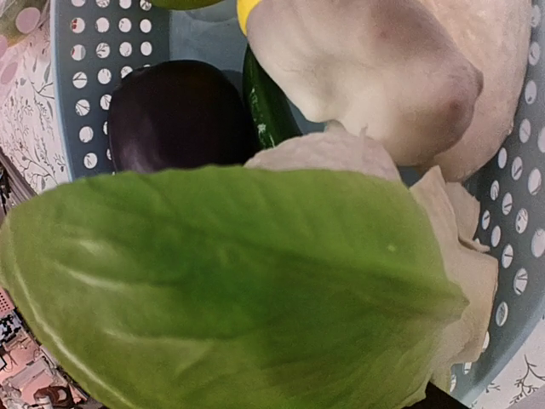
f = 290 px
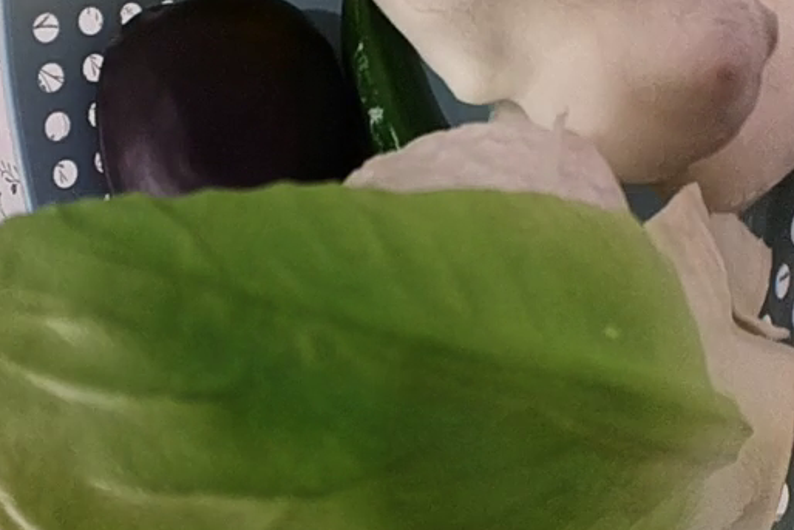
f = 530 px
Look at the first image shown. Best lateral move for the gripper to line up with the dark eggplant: left.
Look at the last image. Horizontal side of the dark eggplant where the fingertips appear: right
